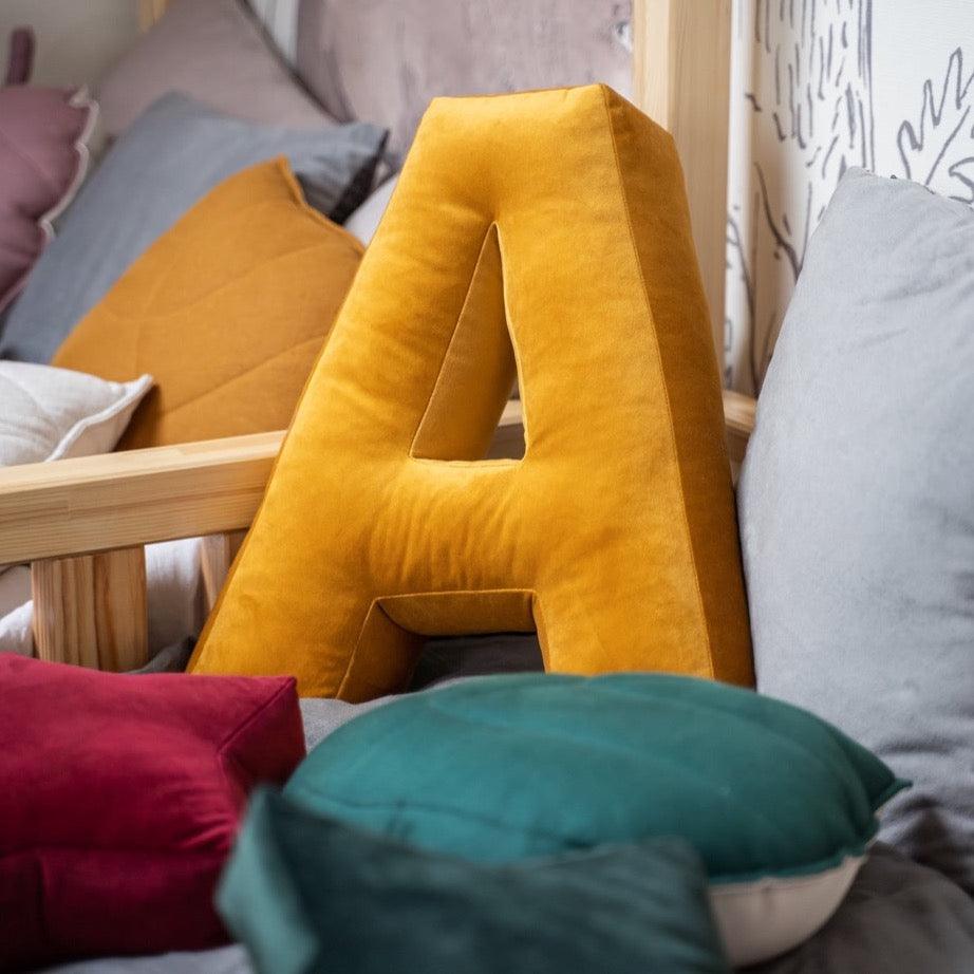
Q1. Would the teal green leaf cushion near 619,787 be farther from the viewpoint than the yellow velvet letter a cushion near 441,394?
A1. no

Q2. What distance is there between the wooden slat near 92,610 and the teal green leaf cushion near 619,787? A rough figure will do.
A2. 0.6 m

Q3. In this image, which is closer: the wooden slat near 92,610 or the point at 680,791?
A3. the point at 680,791

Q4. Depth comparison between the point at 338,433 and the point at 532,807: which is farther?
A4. the point at 338,433

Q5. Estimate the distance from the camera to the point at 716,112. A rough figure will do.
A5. 1.7 m

